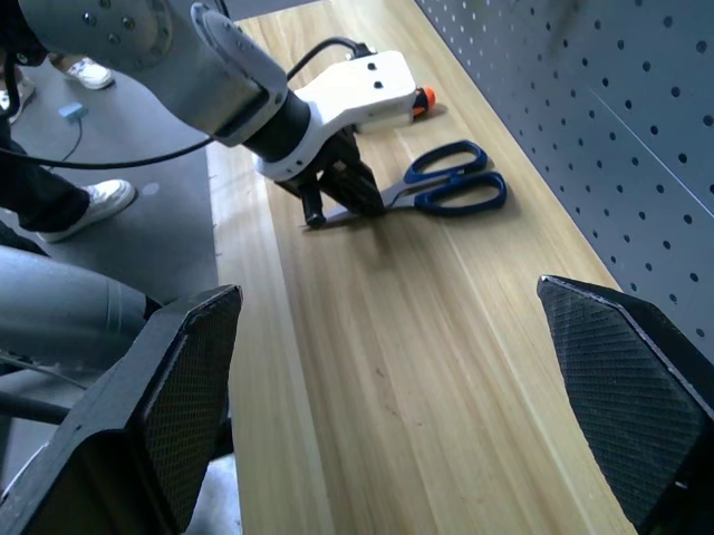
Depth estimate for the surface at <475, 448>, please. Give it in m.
0.260
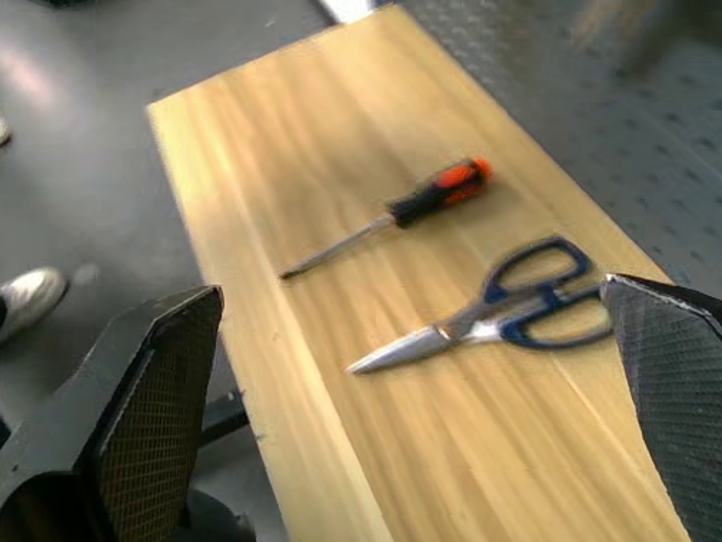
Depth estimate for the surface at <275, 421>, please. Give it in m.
0.349
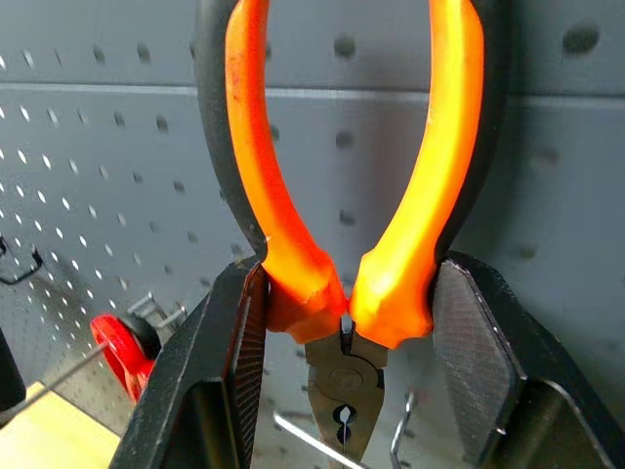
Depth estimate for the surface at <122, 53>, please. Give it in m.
0.140
